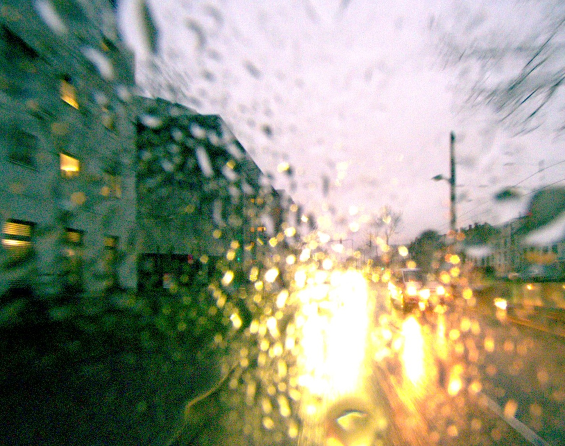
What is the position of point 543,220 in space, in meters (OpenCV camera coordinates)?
(50.52, -0.82, 63.24)

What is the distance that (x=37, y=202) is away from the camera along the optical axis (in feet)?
52.4

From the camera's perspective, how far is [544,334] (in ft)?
24.0

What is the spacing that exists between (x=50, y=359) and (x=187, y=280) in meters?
34.3

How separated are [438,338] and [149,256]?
143 ft

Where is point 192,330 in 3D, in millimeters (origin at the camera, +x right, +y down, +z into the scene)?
(-2202, 2740, 9102)

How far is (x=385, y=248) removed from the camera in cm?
4167

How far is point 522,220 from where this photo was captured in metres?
70.8

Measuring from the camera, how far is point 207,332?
8.88 metres

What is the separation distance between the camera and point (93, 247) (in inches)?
742

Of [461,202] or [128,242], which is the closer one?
[461,202]

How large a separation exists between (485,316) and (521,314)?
1.04 meters

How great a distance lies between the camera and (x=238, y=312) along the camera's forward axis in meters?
12.0

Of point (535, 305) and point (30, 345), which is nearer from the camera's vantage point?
point (30, 345)

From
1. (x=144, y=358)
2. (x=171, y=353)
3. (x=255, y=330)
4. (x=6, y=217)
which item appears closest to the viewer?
(x=144, y=358)

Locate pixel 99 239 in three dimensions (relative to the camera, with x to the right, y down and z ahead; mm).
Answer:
(-8979, 967, 19370)

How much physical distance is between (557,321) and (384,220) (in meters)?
36.5

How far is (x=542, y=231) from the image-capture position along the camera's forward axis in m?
61.1

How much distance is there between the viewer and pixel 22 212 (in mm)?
15206

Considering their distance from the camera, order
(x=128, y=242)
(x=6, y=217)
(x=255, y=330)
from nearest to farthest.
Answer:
(x=255, y=330)
(x=6, y=217)
(x=128, y=242)

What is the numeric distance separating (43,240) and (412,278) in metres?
15.8

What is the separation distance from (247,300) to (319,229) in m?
29.1

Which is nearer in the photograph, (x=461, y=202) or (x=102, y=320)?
(x=102, y=320)
